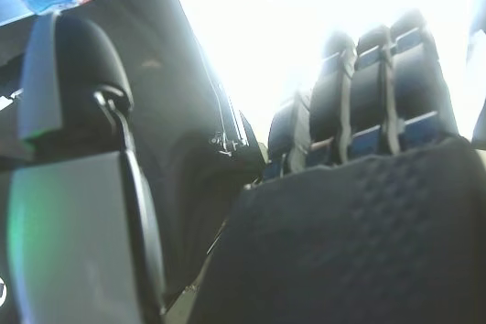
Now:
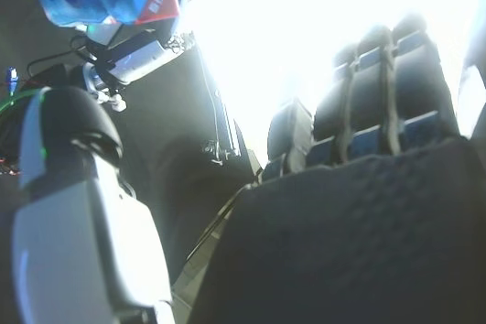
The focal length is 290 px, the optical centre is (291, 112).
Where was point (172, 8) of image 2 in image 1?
out of view
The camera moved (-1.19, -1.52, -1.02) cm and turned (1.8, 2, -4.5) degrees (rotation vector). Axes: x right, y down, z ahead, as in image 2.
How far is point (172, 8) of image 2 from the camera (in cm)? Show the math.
Match in image 1: out of view, so can't triangulate
Depth ≈ 14.8 cm
